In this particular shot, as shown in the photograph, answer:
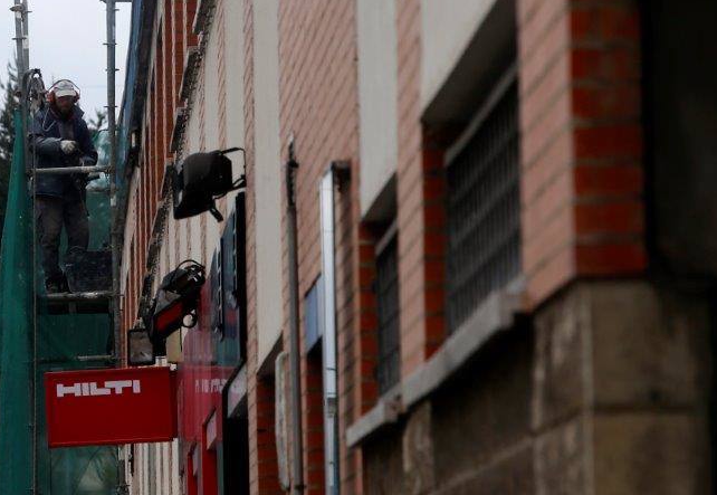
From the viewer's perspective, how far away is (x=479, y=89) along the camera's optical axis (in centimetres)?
640

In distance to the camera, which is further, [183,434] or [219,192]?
[183,434]

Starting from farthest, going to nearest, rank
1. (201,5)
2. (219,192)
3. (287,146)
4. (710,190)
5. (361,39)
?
(201,5)
(219,192)
(287,146)
(361,39)
(710,190)

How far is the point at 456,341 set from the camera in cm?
583

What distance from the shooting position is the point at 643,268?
456 cm

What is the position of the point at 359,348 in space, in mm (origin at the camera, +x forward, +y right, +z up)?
(8488, 2, -384)

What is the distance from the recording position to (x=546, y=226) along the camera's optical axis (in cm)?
491

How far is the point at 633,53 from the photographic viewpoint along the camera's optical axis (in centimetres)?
472

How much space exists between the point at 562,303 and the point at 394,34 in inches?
107

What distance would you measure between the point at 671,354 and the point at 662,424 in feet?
0.47

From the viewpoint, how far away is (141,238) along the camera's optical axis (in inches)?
1245

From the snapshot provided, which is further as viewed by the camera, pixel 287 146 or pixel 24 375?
pixel 24 375

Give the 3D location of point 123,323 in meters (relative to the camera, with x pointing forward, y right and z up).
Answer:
(37.28, -3.95, -1.28)

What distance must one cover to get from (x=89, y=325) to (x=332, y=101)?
49.6ft

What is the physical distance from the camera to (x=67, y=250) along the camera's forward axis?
2472 centimetres

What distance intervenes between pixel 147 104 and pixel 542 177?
24.1m

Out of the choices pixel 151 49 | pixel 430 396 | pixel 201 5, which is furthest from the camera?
pixel 151 49

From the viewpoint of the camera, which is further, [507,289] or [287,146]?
[287,146]

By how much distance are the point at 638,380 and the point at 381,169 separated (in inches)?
138

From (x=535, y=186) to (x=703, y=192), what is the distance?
1.75ft

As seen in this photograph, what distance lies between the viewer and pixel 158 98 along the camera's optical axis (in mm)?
26132

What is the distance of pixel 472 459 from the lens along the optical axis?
586 centimetres

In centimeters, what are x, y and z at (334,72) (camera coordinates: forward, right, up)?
(892, -10, 70)
